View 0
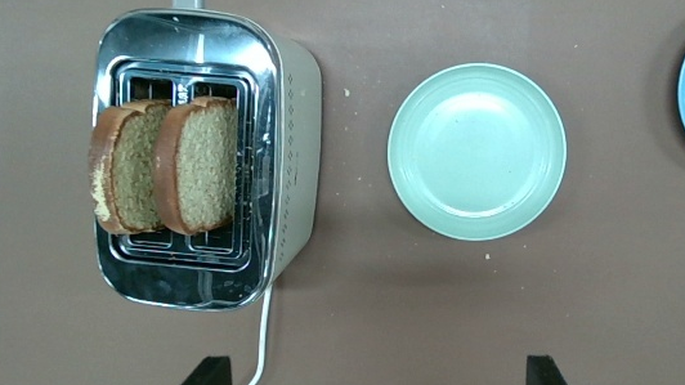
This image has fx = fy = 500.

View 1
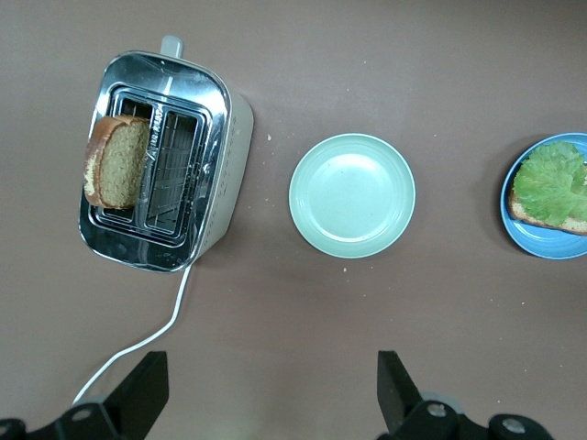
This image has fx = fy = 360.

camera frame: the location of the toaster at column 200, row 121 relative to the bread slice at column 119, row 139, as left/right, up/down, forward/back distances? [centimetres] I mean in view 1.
8.2 centimeters right, 2.4 centimeters up, 1.7 centimeters forward
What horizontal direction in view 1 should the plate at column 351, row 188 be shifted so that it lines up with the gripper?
Left
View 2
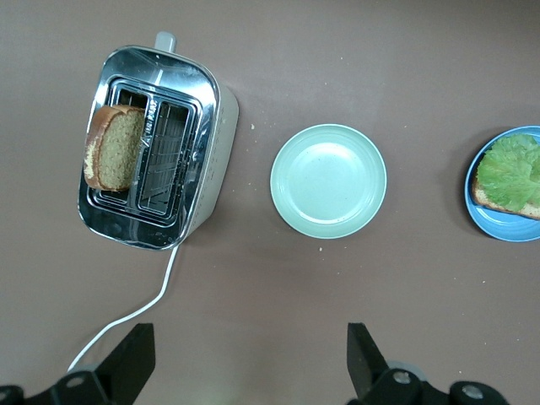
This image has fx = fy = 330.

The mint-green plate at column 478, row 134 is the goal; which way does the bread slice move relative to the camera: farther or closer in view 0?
Farther
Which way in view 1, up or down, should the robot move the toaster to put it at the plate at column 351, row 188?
Down
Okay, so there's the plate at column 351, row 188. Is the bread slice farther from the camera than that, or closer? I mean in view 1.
Closer
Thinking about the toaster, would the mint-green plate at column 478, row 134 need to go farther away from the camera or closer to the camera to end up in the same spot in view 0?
Closer
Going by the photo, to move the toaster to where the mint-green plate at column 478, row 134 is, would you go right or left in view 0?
Right
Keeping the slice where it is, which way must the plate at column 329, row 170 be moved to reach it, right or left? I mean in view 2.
Left
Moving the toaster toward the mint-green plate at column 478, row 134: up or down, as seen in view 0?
Down
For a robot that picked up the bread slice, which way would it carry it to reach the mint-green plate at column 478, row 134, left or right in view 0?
Right
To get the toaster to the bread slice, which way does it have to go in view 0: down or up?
Down
